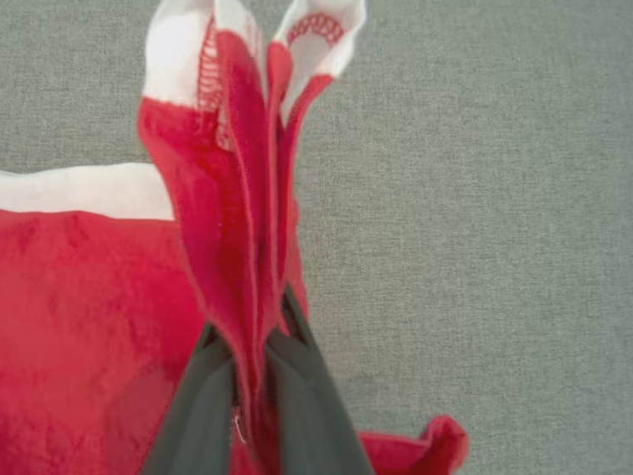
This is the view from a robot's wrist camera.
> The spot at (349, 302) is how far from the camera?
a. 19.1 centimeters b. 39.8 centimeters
a
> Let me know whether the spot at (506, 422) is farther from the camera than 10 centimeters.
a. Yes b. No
a
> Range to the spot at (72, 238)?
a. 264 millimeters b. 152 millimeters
b
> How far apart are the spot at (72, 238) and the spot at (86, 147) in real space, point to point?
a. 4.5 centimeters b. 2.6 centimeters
a
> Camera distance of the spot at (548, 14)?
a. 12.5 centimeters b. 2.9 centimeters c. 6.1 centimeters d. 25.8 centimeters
d
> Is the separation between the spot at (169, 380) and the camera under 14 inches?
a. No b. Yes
b
